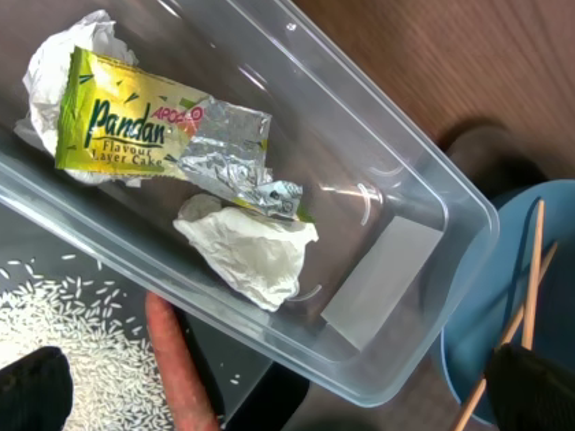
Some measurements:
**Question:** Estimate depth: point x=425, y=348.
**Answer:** approx. 9.9 in

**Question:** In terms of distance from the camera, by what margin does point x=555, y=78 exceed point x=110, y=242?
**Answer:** approx. 6.7 in

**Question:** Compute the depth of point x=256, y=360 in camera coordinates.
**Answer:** approx. 12.6 in

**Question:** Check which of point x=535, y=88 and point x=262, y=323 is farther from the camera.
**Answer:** point x=535, y=88

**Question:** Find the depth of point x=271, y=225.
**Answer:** approx. 10.3 in

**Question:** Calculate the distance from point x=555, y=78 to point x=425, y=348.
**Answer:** approx. 10.9 in

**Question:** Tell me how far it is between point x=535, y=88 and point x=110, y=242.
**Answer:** approx. 14.1 in

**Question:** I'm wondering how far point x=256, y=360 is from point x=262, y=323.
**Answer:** approx. 3.1 in

